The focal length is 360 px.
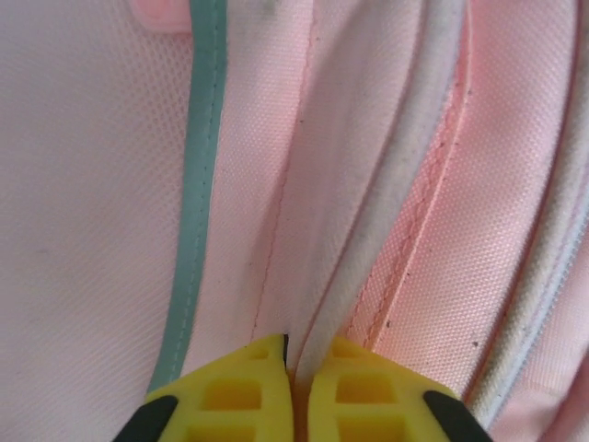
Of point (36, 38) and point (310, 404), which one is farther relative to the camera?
point (36, 38)

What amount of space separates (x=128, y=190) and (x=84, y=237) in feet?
0.064

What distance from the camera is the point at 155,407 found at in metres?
0.059

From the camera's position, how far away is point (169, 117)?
0.099 metres

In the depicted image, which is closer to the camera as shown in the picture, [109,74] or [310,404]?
[310,404]

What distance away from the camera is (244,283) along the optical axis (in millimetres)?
106

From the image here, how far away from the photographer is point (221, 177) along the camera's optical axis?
98 millimetres

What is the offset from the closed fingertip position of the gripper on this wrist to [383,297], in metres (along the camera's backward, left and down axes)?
(0.007, -0.019, -0.016)

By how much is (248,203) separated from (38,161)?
2.47 inches

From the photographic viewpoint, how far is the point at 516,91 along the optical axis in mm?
77

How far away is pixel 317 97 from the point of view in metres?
0.090

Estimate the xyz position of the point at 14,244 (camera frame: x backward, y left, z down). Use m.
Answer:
(-0.108, 0.085, 0.007)

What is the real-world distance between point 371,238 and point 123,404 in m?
0.098

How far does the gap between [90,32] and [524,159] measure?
0.114 m

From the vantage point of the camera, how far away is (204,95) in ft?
0.310

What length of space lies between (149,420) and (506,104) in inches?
3.62

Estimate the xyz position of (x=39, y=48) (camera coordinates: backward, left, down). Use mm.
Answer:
(-99, 71, -48)

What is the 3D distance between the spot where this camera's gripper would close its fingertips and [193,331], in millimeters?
37

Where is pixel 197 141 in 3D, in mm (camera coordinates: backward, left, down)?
(-97, 26, -21)

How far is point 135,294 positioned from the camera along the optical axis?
10.7cm

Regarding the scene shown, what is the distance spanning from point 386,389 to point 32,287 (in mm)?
107

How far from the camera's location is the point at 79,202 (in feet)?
0.341

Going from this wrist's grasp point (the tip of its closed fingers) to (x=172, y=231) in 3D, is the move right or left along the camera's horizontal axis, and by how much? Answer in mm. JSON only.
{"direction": "left", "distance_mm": 37}

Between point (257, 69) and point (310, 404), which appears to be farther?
point (257, 69)
